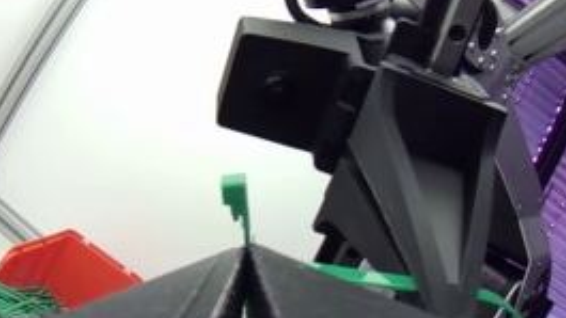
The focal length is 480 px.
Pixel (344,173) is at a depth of 6.6 in.
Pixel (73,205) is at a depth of 32.1 in.
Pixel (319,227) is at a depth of 7.1 in.
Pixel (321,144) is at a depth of 7.5 in.
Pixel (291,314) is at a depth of 2.5 in.
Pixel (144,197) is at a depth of 32.0 in.
